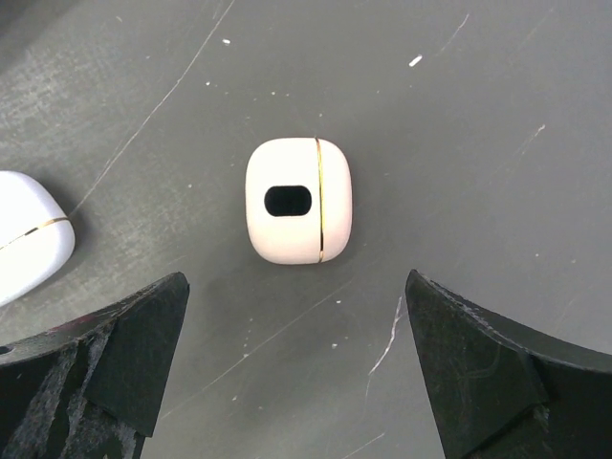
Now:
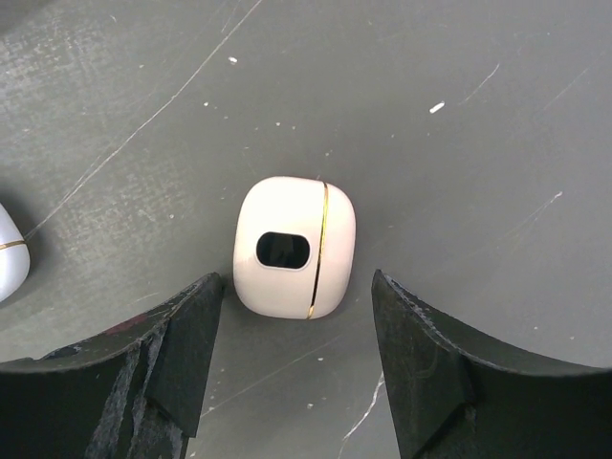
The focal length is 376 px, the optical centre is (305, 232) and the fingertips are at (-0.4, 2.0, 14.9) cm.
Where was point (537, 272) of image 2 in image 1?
[531, 202]
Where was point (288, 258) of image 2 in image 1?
[293, 207]
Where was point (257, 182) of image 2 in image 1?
[258, 145]
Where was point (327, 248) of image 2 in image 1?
[326, 193]
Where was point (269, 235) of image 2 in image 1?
[273, 189]
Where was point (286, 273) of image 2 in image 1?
[294, 220]
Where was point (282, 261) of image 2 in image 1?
[288, 210]
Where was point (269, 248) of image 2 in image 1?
[275, 200]
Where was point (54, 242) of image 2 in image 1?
[93, 219]
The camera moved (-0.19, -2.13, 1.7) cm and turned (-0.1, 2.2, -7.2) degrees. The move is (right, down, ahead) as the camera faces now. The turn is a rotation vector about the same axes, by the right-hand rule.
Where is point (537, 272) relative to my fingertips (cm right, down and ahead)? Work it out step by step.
In image 1: (531, 202)
Lens distortion: small
Corrected for the turn = (531, 202) rotated by (0.1, -2.2, 7.2) degrees = (514, 229)
Disparity in y = 229 - 272 = -43 px
Pixels from centre = 229 - 232 = -3 px
Depth = (focal length · move down - pixels from centre · move ahead) / disparity = (376 · (-2.13) - (-3) · 1.7) / (-43) = (-800.88 - (-5.1)) / (-43) = -795.78 / (-43) = 18.5 cm
Right of the camera ≈ 11.6 cm
Down from the camera ≈ 2.0 cm
From the fingertips = (right, down, depth) - fingertips = (11.6, 2.0, 18.5) - (-0.4, 2.0, 14.9) = (12.0, 0.0, 3.6) cm
Would the fingertips close on that exact spot? no
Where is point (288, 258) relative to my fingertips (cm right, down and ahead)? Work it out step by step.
In image 1: (293, 207)
Lens distortion: small
Corrected for the turn = (293, 207) rotated by (0.1, -2.2, 7.2) degrees = (282, 204)
Disparity in y = 204 - 258 = -54 px
Pixels from centre = 204 - 232 = -28 px
Depth = (focal length · move down - pixels from centre · move ahead) / disparity = (376 · (-2.13) - (-28) · 1.7) / (-54) = (-800.88 - (-47.6)) / (-54) = -753.28 / (-54) = 13.9 cm
Right of the camera = (x - centre x) · depth / focal length = (288 - 305) · 13.9 / 376 = -0.6 cm
Down from the camera = (y - centre y) · depth / focal length = (258 - 232) · 13.9 / 376 = 1.0 cm
From the fingertips = (right, down, depth) - fingertips = (-0.6, 1.0, 13.9) - (-0.4, 2.0, 14.9) = (-0.2, -1.0, -1.0) cm
Would the fingertips close on that exact spot? maybe
